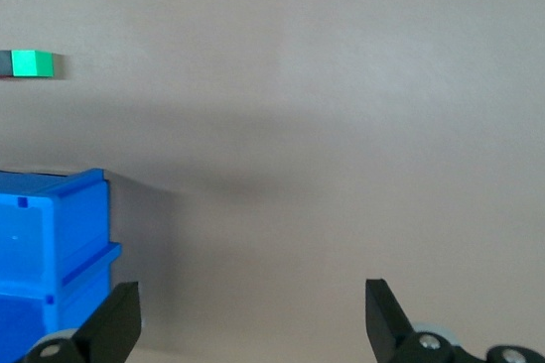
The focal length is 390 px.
The true width of the green cube at 30,61 is 4 centimetres.
In this image, the depth of the green cube at 30,61 is roughly 52 centimetres.
